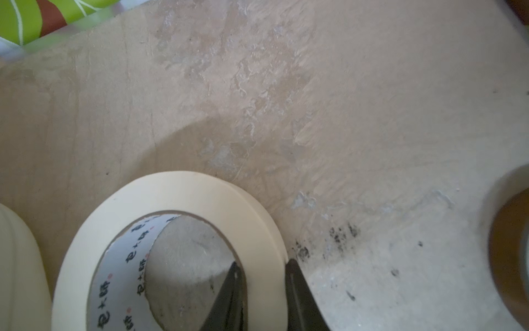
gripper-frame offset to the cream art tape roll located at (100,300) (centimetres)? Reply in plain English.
8.6 cm left, 1.5 cm down and 0.6 cm back to reach the cream art tape roll located at (100,300).
